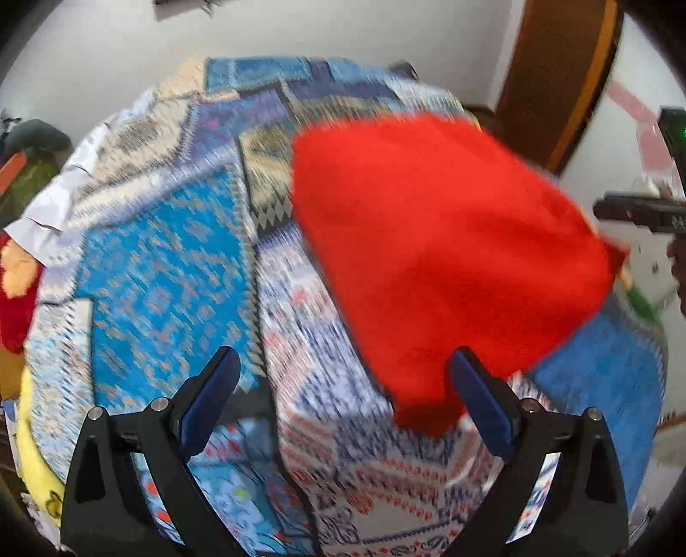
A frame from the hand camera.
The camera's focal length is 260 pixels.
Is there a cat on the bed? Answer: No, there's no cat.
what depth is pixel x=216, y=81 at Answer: 44 centimetres.
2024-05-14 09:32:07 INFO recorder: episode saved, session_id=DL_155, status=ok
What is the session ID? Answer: The session ID is DL_155.
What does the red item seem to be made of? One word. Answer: Fabric
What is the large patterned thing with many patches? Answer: A patchwork bedspread
